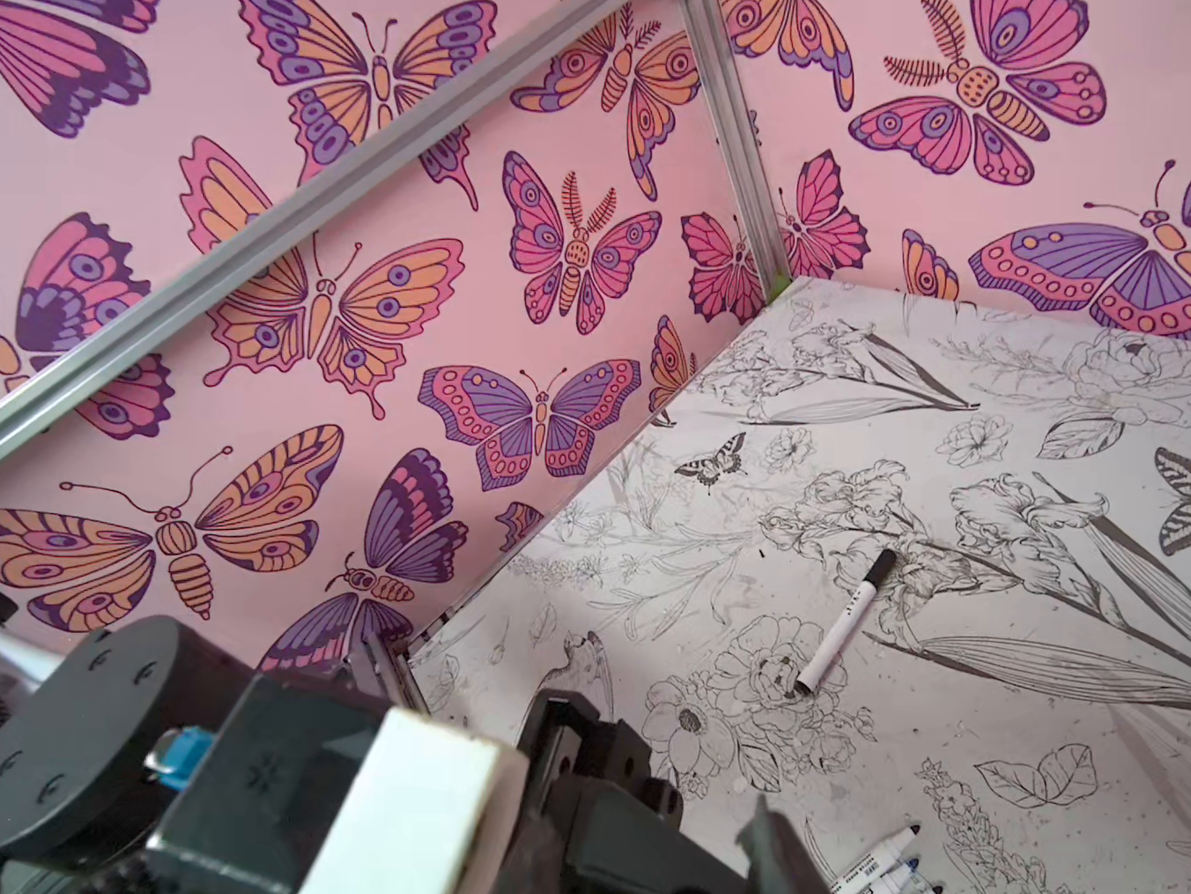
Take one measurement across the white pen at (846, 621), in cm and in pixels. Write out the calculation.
Actual size ~ 13.8 cm
Endpoints: (800, 694), (892, 551)
Size in pixels = sqrt((892 - 800)**2 + (694 - 551)**2) = 170 px
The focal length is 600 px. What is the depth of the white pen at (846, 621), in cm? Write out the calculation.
Depth = focal length * actual size / size in pixels = 600 * 13.8 / 170 = 48.7 cm
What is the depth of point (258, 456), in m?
0.599
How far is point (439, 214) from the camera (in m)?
0.613
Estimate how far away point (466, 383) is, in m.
0.692
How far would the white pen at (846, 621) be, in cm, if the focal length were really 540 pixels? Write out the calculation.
Depth = focal length * actual size / size in pixels = 540 * 13.8 / 170 = 43.8 cm
